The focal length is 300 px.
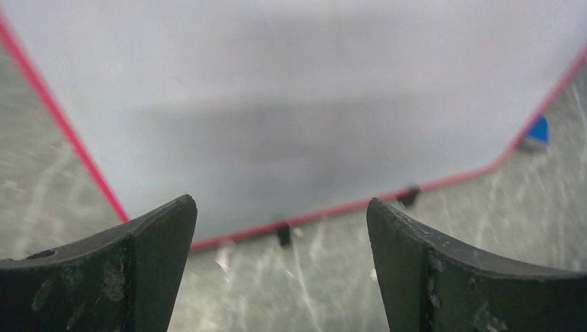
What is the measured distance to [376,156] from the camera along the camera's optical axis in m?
0.28

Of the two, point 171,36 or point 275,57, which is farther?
point 275,57

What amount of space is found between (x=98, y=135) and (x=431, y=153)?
29.3 cm

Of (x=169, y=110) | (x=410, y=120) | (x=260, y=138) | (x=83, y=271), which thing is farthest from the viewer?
(x=410, y=120)

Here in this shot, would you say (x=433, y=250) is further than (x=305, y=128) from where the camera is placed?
No

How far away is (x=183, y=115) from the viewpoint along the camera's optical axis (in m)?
0.18

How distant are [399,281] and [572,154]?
0.53 metres

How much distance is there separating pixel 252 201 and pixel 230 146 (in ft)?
0.23

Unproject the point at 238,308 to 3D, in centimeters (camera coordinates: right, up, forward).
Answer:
(-5.7, -14.9, 31.3)

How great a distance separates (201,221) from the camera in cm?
25.8

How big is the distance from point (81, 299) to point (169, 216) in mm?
50

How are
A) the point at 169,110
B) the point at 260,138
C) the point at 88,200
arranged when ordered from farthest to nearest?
the point at 88,200 > the point at 260,138 > the point at 169,110

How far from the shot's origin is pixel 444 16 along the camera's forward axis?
0.645ft

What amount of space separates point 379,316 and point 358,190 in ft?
0.52

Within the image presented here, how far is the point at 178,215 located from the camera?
0.13 meters

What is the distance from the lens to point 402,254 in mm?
101

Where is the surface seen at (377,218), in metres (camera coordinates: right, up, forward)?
(0.037, -0.022, 0.129)

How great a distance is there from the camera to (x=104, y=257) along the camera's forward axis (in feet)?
0.25

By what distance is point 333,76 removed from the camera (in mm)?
192

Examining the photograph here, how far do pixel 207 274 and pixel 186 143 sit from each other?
0.569 feet

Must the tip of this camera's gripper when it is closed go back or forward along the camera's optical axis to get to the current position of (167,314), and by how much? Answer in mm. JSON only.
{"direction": "back", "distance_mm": 34}

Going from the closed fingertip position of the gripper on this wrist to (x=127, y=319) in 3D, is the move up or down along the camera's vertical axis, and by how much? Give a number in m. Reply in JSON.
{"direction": "down", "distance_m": 0.028}

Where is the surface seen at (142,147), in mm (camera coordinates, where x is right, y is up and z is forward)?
(-95, 13, 188)

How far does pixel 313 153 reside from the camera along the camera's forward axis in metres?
0.24

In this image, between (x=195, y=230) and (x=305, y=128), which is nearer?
(x=305, y=128)

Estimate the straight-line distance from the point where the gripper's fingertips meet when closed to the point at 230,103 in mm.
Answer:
74

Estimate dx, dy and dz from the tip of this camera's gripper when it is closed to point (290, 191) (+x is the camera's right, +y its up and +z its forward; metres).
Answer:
(0.004, -0.004, 0.119)
